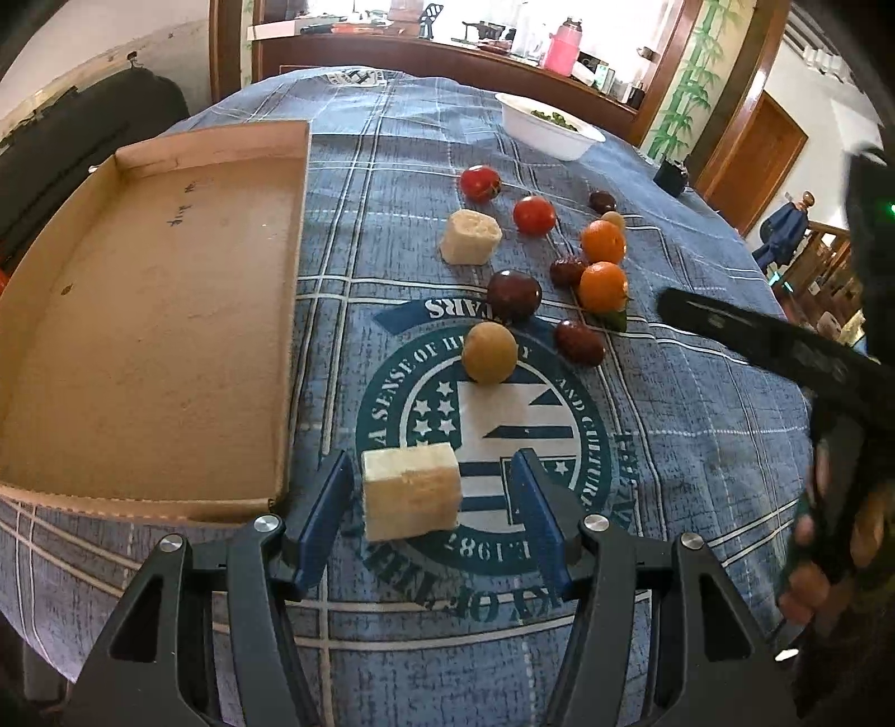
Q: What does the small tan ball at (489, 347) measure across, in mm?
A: 25
